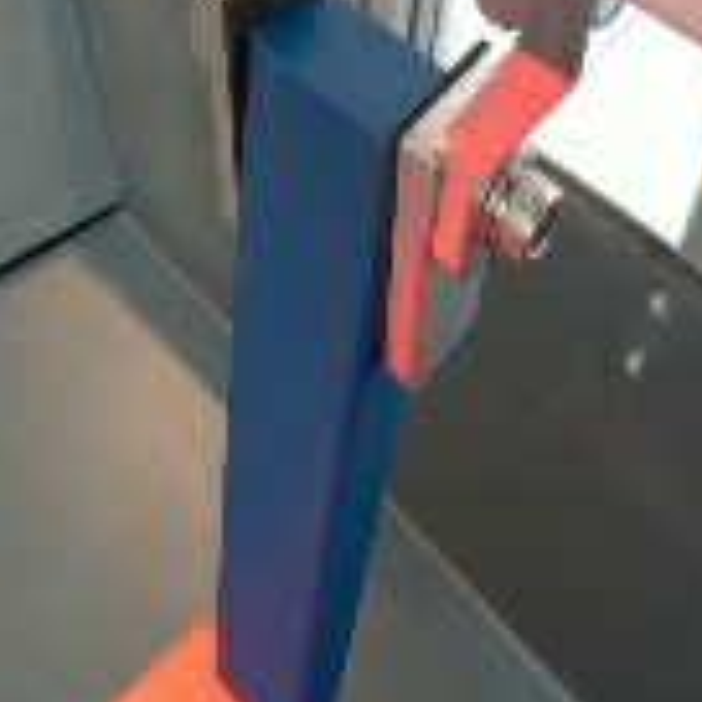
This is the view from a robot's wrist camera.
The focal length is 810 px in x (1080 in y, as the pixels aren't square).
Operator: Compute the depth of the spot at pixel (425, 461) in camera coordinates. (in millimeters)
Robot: 393 mm
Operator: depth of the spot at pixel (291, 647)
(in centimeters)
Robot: 18.7 cm
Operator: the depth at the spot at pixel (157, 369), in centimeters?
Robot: 44.5 cm
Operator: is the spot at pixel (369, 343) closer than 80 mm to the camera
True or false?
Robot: False
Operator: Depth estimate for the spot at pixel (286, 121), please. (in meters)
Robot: 0.128 m
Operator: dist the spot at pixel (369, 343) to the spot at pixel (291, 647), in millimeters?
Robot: 75 mm
